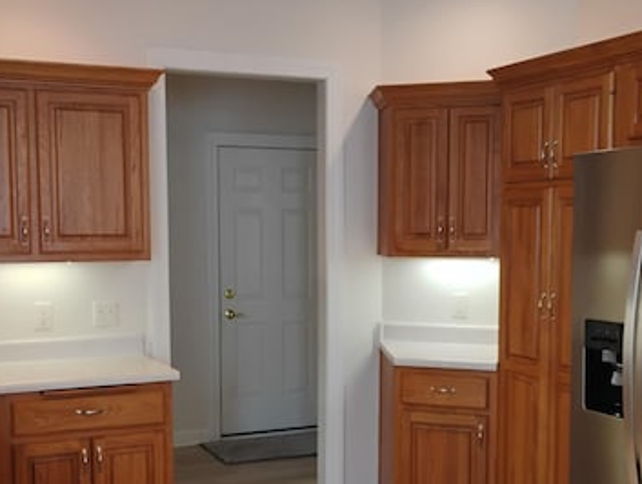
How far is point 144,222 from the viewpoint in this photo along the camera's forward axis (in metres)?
4.08

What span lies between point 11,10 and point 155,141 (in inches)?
32.1

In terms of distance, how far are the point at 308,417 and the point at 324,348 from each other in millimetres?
1947

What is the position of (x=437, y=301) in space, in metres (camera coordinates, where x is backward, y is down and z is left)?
(-4.71, 0.30, -0.59)

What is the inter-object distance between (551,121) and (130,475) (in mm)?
2249

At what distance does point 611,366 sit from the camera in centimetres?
316

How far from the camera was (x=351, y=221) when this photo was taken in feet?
15.5

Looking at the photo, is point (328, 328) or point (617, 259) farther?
point (328, 328)

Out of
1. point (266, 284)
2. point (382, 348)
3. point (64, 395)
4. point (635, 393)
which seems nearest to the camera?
point (635, 393)

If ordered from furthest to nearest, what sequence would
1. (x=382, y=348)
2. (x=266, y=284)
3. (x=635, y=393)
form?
(x=266, y=284)
(x=382, y=348)
(x=635, y=393)

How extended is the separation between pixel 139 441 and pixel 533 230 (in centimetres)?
186

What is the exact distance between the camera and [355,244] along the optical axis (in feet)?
15.5

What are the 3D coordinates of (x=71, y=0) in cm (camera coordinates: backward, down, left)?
(-418, -106, 110)

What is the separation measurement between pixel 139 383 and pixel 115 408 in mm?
138

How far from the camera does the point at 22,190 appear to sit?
12.6 feet

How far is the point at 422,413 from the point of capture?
4260mm

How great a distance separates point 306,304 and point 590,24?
2.88 m

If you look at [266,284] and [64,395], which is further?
[266,284]

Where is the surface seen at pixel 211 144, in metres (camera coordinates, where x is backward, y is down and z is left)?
(-6.17, -0.64, 0.72)

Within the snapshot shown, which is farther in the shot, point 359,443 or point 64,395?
point 359,443

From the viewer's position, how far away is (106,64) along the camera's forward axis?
421 centimetres

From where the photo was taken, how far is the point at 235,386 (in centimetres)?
630

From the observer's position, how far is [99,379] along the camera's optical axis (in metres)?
3.68
